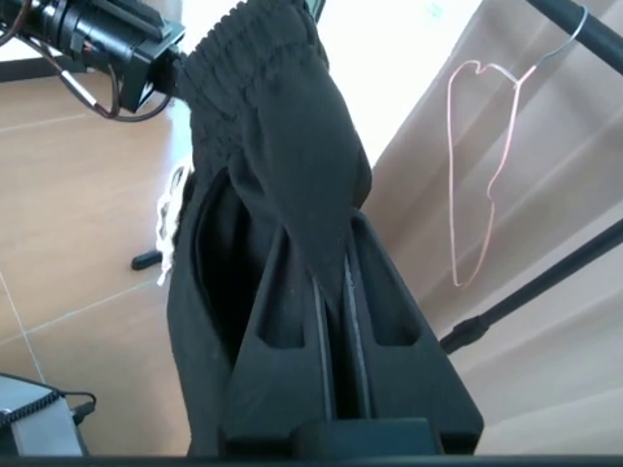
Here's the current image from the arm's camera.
> Please give distance of pixel (21,266) from pixel (44,418).
A) 97.0 cm
B) 57.6 cm
B) 57.6 cm
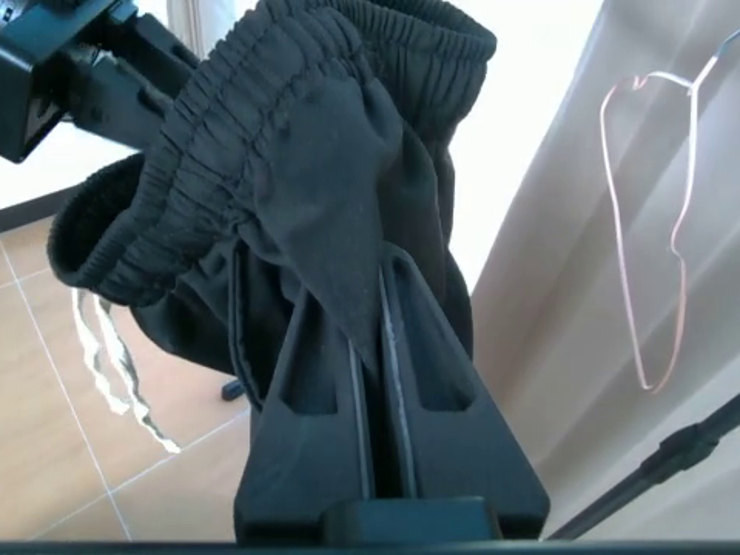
> Please give distance of pixel (190,380) from pixel (497,247).
A) 89.3 cm
B) 196.4 cm
A) 89.3 cm
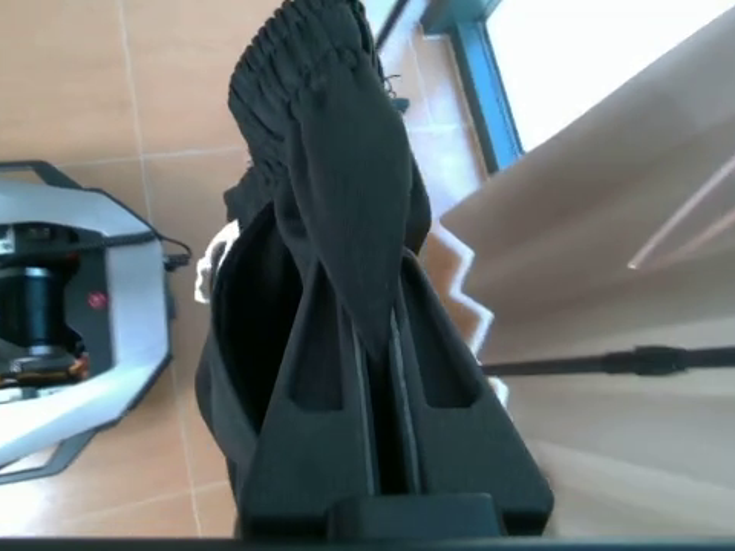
> Please give distance of pixel (89,469) from pixel (124,43).
A) 104.5 cm
B) 63.3 cm
A) 104.5 cm
